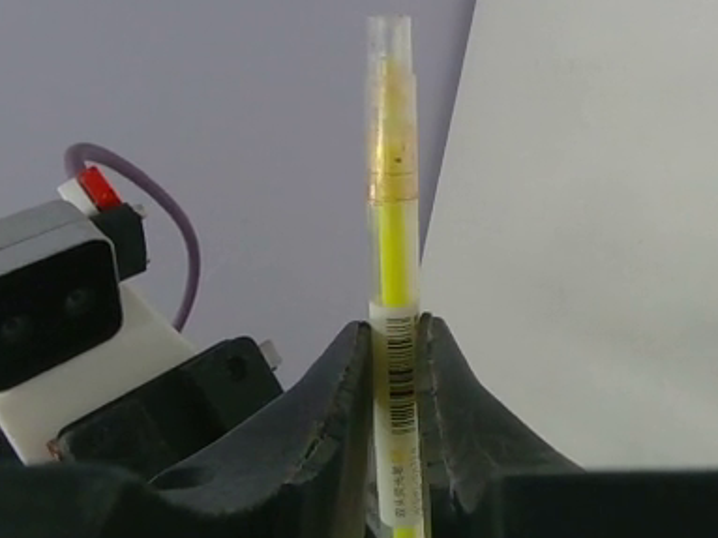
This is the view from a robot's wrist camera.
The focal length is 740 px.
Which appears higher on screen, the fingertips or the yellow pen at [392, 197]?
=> the yellow pen at [392, 197]
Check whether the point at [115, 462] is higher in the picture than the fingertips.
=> nope
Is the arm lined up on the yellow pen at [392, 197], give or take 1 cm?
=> nope
